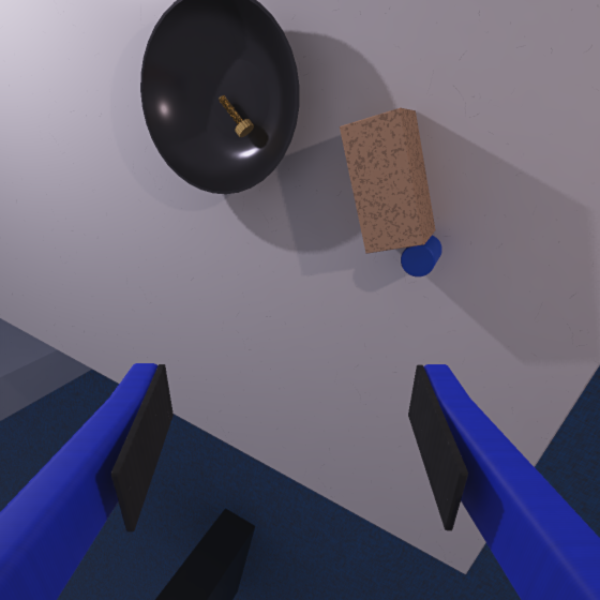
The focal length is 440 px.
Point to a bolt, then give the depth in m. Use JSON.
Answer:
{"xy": [241, 123], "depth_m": 0.458}

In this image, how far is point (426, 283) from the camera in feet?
1.493

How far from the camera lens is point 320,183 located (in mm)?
467

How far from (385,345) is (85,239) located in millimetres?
452

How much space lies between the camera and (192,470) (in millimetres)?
2224

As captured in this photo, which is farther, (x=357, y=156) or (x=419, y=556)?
(x=419, y=556)

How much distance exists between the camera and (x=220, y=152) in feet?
1.622

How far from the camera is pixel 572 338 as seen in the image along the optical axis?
41.5 cm

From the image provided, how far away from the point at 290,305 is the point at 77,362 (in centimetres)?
159.3

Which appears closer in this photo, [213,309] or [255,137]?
[255,137]

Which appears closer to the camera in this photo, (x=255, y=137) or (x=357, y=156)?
(x=357, y=156)

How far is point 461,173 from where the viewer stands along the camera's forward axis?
1.339 feet

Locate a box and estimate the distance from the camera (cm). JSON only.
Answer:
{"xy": [389, 180], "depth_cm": 37.4}

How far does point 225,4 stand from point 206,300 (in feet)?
1.078

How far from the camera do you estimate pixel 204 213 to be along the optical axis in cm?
54.1

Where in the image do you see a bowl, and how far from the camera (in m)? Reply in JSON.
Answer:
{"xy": [208, 70], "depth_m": 0.473}

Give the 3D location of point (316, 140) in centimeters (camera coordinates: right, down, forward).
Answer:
(1.7, -16.3, 45.4)

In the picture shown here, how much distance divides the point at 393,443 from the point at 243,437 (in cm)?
22.1

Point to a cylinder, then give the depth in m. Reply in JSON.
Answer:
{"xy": [421, 257], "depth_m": 0.401}

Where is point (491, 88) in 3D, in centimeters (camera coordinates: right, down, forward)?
(16.2, -18.0, 37.7)

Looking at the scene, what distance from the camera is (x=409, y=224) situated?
379 mm
